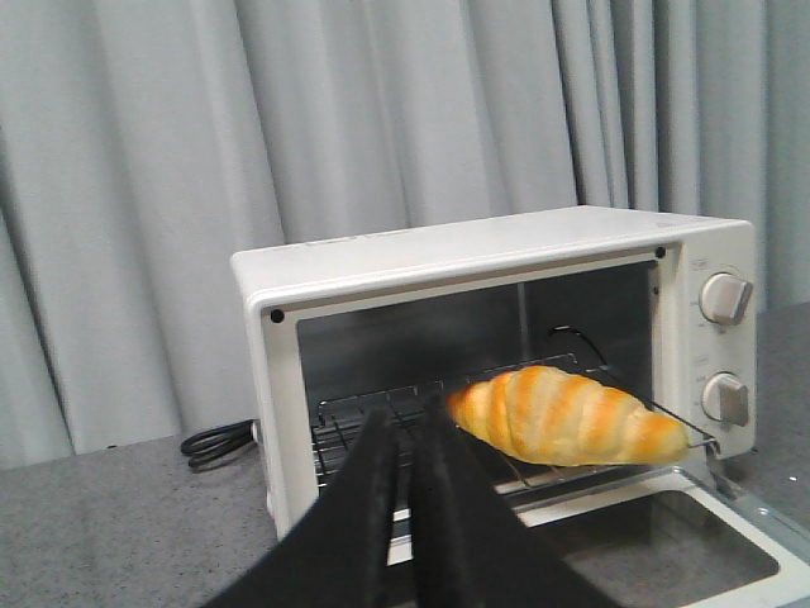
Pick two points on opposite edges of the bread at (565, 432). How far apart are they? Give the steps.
Real size ≈ 5.8 cm
Opposite edges: (562, 465), (571, 373)
Size in pixels = √((571 - 562)² + (465 - 373)²) = 92 px
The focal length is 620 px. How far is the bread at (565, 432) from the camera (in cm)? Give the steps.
Depth = focal length · real size / size in pixels = 620 · 5.8 / 92 = 39.1 cm
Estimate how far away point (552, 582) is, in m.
0.065
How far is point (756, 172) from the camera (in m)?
0.879
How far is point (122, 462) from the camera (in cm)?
61.4
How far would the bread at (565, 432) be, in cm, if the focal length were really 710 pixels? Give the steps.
Depth = focal length · real size / size in pixels = 710 · 5.8 / 92 = 44.8 cm
